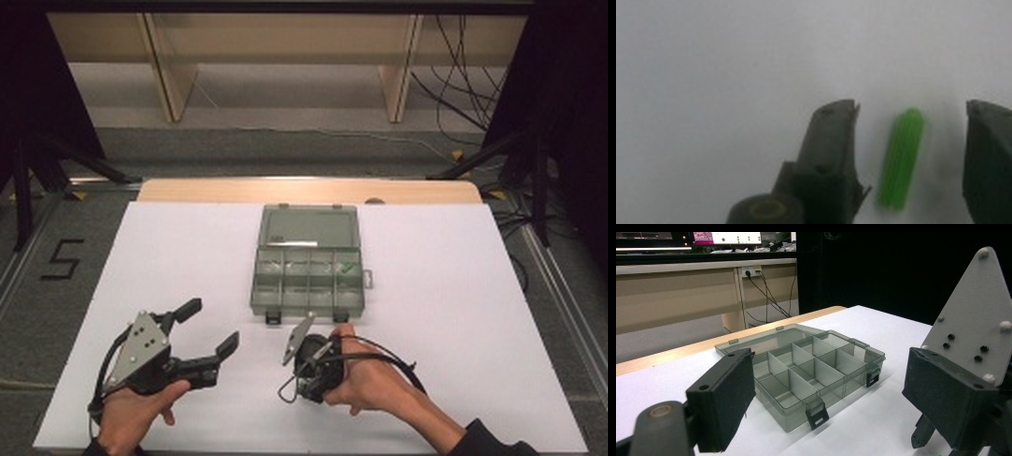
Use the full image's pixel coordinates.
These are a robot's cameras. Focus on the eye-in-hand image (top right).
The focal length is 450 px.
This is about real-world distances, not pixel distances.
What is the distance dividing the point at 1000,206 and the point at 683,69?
0.292ft

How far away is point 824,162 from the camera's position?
7.5 centimetres

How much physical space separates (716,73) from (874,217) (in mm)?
57

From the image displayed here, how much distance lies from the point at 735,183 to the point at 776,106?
0.023m

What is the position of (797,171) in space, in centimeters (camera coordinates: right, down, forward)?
(-0.2, 1.0, 7.4)

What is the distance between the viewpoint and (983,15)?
4.52 inches

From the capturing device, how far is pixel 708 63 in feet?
0.412

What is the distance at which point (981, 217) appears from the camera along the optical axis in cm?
8.3

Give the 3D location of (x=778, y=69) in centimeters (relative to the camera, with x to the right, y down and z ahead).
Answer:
(-0.9, -1.1, 12.3)

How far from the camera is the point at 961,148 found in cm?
11.4

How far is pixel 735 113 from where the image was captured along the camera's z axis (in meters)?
0.124

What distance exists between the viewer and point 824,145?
0.080 meters

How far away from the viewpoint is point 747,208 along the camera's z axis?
0.232 ft

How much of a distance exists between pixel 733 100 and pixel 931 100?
0.174ft

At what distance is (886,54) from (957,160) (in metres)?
0.033

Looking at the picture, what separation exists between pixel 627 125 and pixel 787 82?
0.147ft

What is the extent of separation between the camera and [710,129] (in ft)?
0.409

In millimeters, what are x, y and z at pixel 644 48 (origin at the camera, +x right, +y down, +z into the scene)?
(-45, -17, 128)
